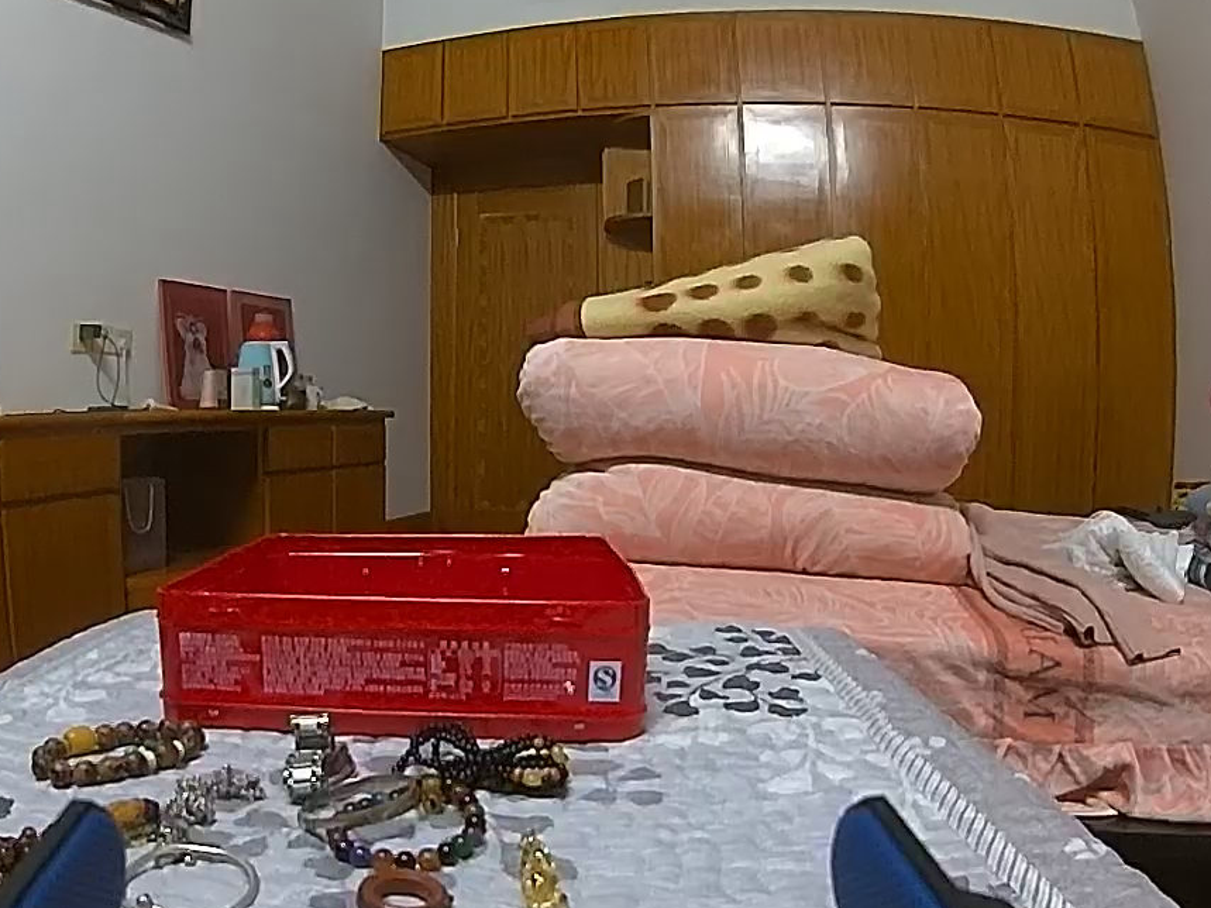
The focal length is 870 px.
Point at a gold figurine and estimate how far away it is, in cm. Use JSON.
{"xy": [540, 873], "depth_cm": 26.8}
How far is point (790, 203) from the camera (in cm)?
319.6
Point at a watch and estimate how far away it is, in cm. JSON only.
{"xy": [310, 750], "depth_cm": 35.3}
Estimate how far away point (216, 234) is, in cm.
289.1
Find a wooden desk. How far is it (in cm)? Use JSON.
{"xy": [24, 502], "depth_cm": 173.4}
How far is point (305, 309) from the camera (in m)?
3.434
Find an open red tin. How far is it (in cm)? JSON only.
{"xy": [402, 652], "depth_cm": 40.9}
